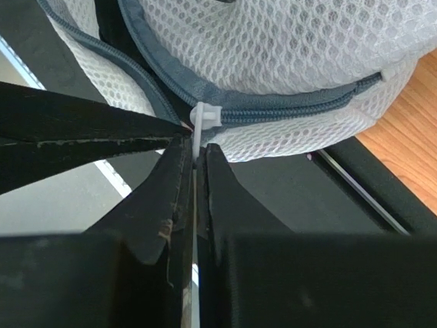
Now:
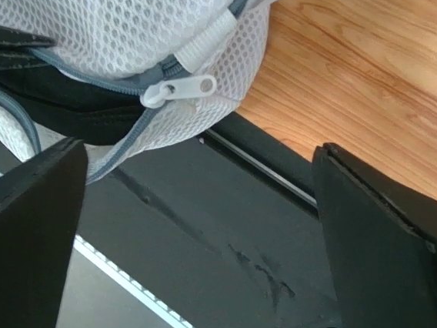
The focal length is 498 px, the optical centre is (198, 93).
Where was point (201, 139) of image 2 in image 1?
[309, 156]
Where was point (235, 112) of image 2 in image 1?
[358, 134]
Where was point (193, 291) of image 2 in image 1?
hidden
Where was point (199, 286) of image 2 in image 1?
hidden
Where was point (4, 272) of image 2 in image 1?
on the gripper
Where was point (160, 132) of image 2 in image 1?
moved
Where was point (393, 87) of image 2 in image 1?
out of view
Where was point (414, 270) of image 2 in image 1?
on the gripper
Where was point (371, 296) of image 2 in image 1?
on the gripper
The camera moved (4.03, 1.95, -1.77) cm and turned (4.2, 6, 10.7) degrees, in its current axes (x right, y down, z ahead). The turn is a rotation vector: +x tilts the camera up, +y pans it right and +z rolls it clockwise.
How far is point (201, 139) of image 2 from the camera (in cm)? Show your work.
Same point in image 1: (309, 156)
Lens distortion: small
With the camera's turn undone = (309, 156) rotated by (-4.2, -6, -10.7) degrees = (269, 175)
Shift in x = 269 − 201 = 68 px
Pixels from centre = 269 − 198 = 71 px
Depth = (focal length × move right − pixels from centre × move ahead) ÷ shift = (498 × 4.03 − 71 × (-1.77)) ÷ 68 = (2006.94 − (-125.67)) ÷ 68 = 2132.61 ÷ 68 = 31.4 cm
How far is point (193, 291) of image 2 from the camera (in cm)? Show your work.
Same point in image 1: hidden, so can't triangulate
Depth ≈ 33.2 cm
